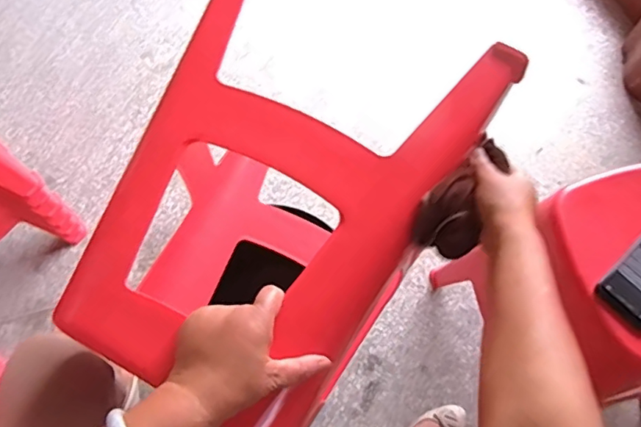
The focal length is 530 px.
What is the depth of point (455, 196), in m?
0.53
